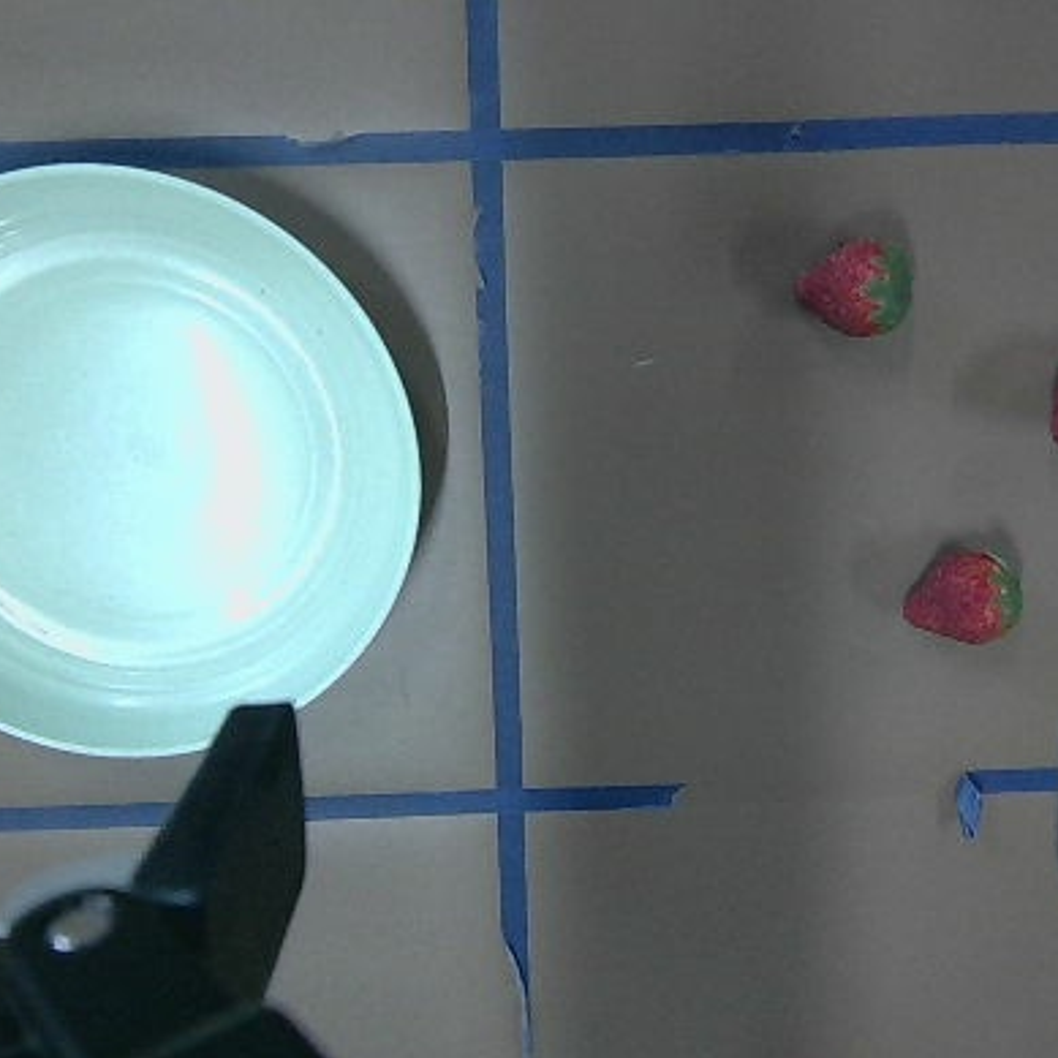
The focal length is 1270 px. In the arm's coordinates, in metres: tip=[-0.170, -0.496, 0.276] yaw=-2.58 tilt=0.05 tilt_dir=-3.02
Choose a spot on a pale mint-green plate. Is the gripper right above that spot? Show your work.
Pale mint-green plate: at (110, 461)
Spot straight below the gripper: (604, 356)
Error right in the image ≈ -0.169 m
Error up in the image ≈ -0.032 m
Image right, in the arm's axes = (cos(yaw), sin(yaw)) = (cos(-2.58), sin(-2.58)) = (-0.846, -0.533)
Image up, in the arm's axes = (-sin(yaw), cos(yaw)) = (0.533, -0.846)
Move = error right × image right + error up × image up = -0.169 × (-0.846, -0.533) + (-0.032) × (0.533, -0.846) = (0.126, 0.117) m
Target = tip + move = (-0.170, -0.496) + (0.126, 0.117) = (-0.044, -0.379) m
Length of the move = √(0.126² + 0.117²) = 0.172 m
Lined up (within 0.02 m)? 0.172 ≥ 0.02, so no
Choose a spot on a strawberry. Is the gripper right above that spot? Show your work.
Strawberry: at (858, 289)
Spot straight below the gripper: (604, 356)
Error right in the image ≈ 0.081 m
Error up in the image ≈ 0.024 m
Image right, in the arm's axes = (cos(yaw), sin(yaw)) = (cos(-2.58), sin(-2.58)) = (-0.846, -0.533)
Image up, in the arm's axes = (-sin(yaw), cos(yaw)) = (0.533, -0.846)
Move = error right × image right + error up × image up = 0.081 × (-0.846, -0.533) + 0.024 × (0.533, -0.846) = (-0.056, -0.063) m
Target = tip + move = (-0.170, -0.496) + (-0.056, -0.063) = (-0.226, -0.559) m
Length of the move = √((-0.056)² + (-0.063)²) = 0.084 m
Lined up (within 0.02 m)? 0.084 ≥ 0.02, so no
